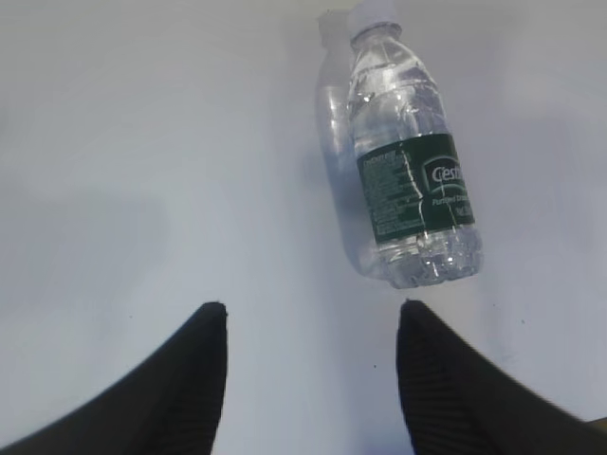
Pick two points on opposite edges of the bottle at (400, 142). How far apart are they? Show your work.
True size ≈ 5.6 cm
Opposite edges: (354, 155), (448, 129)
Size in pixels = sqrt((448 - 354)^2 + (155 - 129)^2) = 98 px
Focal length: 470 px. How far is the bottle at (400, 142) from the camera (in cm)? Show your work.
Distance from the camera = focal length * true size / size in pixels = 470 * 5.6 / 98 = 26.9 cm
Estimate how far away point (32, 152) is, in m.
0.302
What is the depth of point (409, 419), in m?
0.110
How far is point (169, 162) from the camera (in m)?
0.309
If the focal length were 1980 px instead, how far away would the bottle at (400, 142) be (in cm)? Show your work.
Distance from the camera = focal length * true size / size in pixels = 1980 * 5.6 / 98 = 113.1 cm
